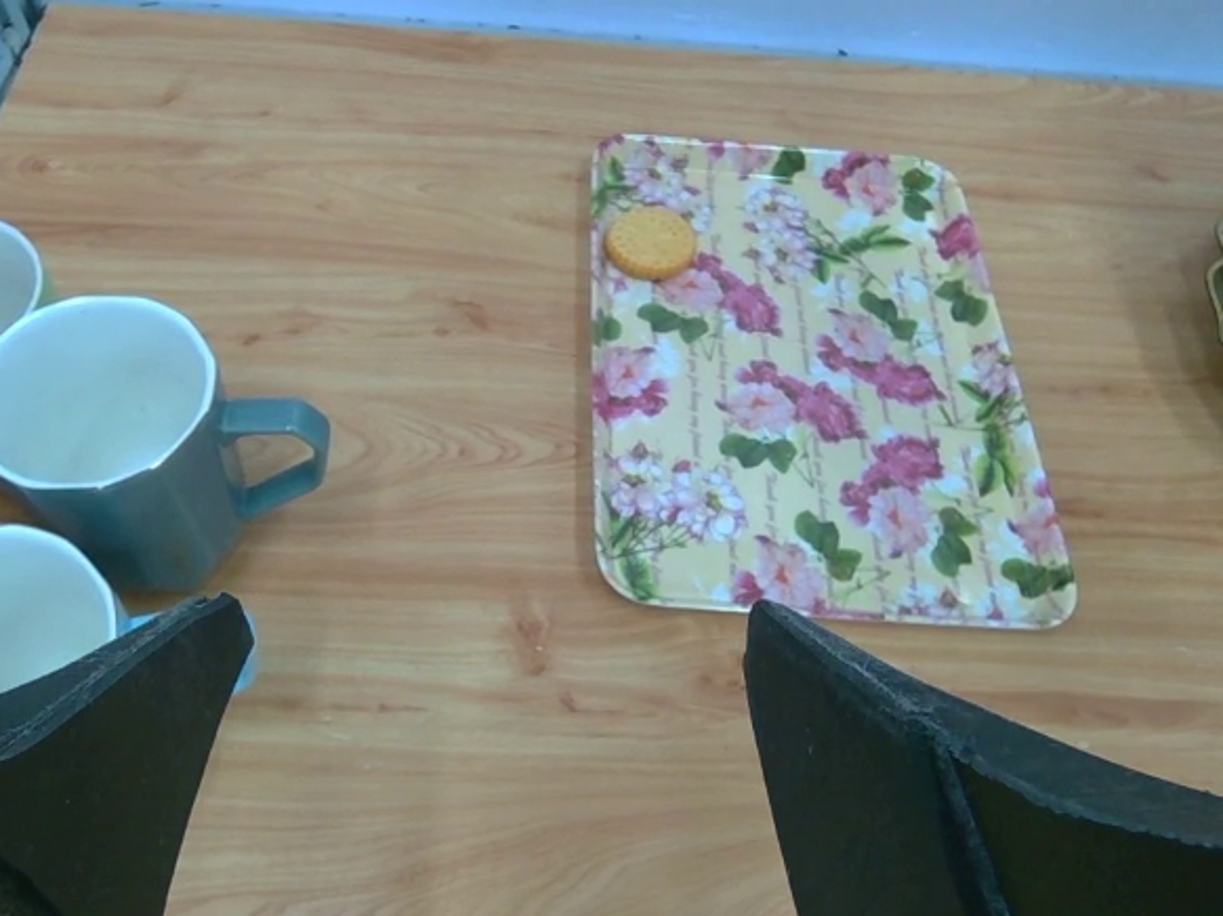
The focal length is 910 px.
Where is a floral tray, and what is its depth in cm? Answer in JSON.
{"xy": [818, 471], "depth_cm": 43.2}
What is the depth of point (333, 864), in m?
0.34
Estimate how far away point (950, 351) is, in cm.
47.4
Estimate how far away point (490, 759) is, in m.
0.36
